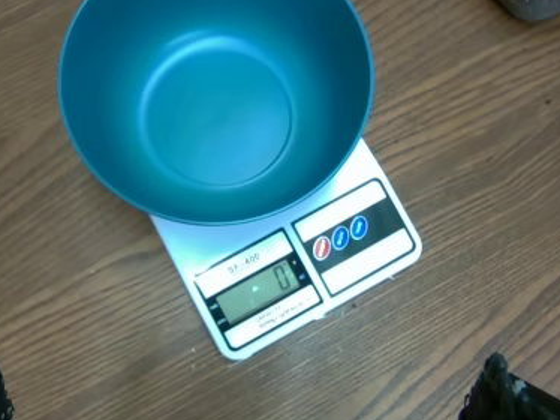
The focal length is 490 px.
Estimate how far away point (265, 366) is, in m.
0.32
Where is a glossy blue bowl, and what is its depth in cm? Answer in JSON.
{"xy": [216, 72], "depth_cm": 32.9}
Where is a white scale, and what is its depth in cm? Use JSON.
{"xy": [276, 269], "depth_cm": 31.8}
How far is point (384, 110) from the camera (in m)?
0.36
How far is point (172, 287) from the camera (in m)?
0.33
